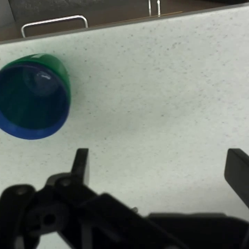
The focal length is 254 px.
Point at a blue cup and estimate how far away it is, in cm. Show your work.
Location: (2, 115)
Edge pixels: (21, 57), (35, 139)
Size in pixels = √((35 - 21)² + (139 - 57)²) = 83 px
Real size ≈ 8.6 cm
Distance from the camera = focal length × real size / size in pixels = 254 × 8.6 / 83 = 26.3 cm
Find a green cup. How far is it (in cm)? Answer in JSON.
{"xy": [55, 66], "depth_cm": 26.7}
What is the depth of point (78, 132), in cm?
37.0
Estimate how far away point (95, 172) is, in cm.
40.7
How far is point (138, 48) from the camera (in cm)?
31.4
